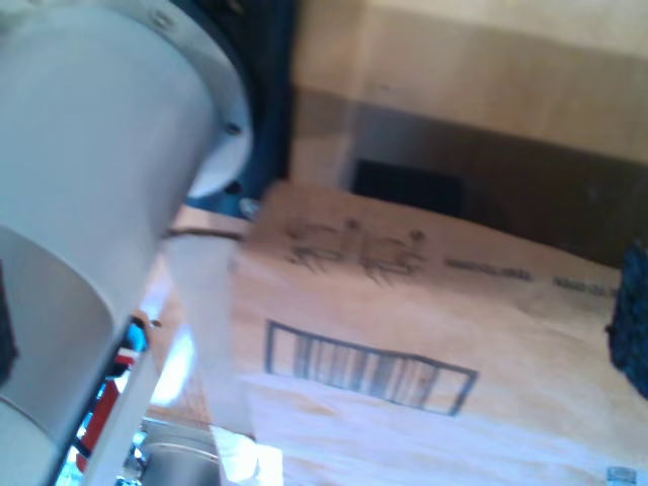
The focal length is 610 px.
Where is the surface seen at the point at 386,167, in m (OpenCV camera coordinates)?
(0.027, -0.033, 0.254)

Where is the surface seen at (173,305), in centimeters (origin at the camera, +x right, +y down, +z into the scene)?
(-10.4, 4.1, 43.5)

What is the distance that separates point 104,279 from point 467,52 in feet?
0.510

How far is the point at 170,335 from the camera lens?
0.471 m

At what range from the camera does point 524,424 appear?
0.226 metres

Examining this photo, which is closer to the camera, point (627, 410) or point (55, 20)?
point (627, 410)

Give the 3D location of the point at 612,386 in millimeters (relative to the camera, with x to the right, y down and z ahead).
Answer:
(93, 45, 200)

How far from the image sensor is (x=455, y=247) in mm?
199

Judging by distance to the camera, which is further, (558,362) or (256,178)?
(256,178)

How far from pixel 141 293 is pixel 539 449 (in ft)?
0.548

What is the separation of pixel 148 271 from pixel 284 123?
0.317ft

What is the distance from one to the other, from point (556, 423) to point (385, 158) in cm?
13.4

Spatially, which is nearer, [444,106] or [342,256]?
[342,256]

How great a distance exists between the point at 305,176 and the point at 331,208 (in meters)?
0.107

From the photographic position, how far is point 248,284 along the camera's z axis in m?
0.207

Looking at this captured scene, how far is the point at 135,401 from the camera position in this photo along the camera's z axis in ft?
1.630

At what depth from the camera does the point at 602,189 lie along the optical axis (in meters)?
0.271

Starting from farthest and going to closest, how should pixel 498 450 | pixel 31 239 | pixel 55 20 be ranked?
pixel 498 450, pixel 55 20, pixel 31 239

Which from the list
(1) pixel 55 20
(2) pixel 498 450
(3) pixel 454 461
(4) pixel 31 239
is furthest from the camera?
(3) pixel 454 461

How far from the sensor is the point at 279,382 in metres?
0.253

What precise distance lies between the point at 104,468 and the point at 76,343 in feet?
1.029

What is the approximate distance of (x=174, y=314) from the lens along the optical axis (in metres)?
0.445

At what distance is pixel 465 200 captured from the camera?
0.295 m
